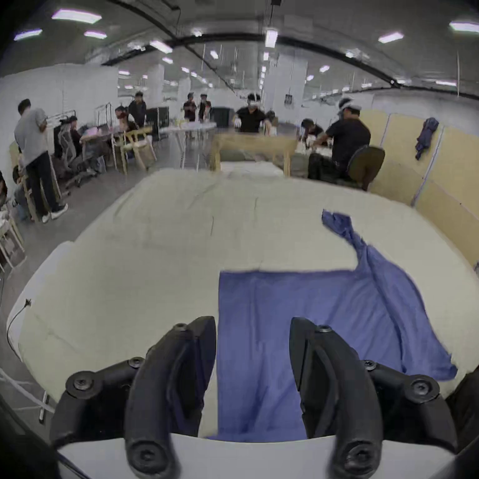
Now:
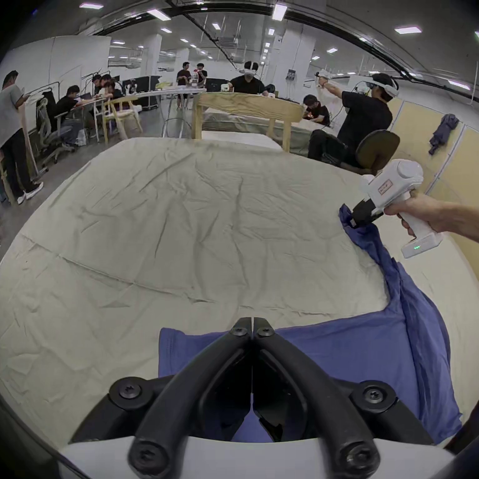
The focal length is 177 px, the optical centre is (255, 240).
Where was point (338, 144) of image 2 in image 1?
[331, 164]
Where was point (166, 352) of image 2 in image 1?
[225, 282]
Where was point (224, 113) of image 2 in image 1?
[233, 145]
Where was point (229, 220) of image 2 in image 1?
[252, 222]
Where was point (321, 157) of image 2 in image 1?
[320, 176]
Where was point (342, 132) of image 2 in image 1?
[334, 152]
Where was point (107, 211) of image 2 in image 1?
[170, 218]
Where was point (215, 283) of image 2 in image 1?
[249, 251]
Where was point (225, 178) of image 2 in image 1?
[245, 198]
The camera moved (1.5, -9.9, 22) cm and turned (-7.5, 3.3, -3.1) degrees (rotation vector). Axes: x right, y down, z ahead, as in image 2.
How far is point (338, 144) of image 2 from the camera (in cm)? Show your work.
In image 1: (331, 164)
Lens distortion: too large to triangulate
Depth ≈ 121.8 cm
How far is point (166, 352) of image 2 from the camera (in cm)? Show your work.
In image 1: (225, 282)
Lens distortion: too large to triangulate
Depth ≈ 17.3 cm
